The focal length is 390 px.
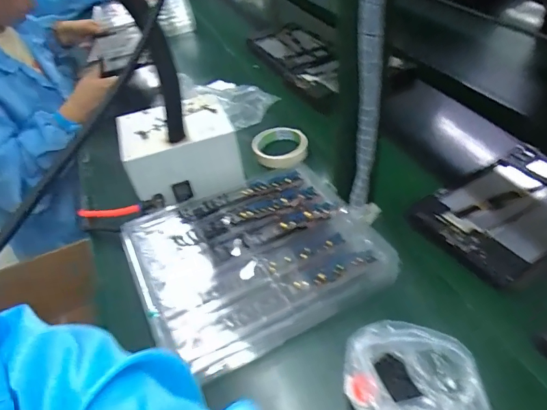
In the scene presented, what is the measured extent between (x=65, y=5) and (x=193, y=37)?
53.0 cm

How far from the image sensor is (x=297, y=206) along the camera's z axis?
0.529 metres

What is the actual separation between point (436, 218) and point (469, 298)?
104mm

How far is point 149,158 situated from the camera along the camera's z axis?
21.42 inches

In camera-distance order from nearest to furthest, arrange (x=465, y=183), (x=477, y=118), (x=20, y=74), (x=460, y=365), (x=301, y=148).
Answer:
(x=460, y=365)
(x=465, y=183)
(x=301, y=148)
(x=20, y=74)
(x=477, y=118)

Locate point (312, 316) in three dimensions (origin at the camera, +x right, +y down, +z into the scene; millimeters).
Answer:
(43, 121, 427)

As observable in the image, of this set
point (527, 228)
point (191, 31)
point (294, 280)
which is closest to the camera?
point (294, 280)

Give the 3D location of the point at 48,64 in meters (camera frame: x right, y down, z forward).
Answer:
(-0.518, -0.323, 0.905)

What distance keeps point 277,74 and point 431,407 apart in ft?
2.572

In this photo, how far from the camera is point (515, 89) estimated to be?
954 mm

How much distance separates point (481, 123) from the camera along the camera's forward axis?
0.922 m

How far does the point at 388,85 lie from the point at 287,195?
0.416m

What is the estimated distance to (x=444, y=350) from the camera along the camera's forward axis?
1.110ft

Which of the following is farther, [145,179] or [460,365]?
[145,179]

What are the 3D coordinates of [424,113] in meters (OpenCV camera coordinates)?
(0.335, -0.204, 0.870)

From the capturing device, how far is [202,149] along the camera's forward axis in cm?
56.5

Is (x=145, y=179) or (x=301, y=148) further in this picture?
(x=301, y=148)

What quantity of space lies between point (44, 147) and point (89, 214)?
0.783 ft

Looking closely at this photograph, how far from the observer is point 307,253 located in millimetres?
481

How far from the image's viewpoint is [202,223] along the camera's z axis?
507 millimetres

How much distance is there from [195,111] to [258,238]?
24.3cm

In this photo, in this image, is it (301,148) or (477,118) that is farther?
(477,118)

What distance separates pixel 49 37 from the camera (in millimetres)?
1016
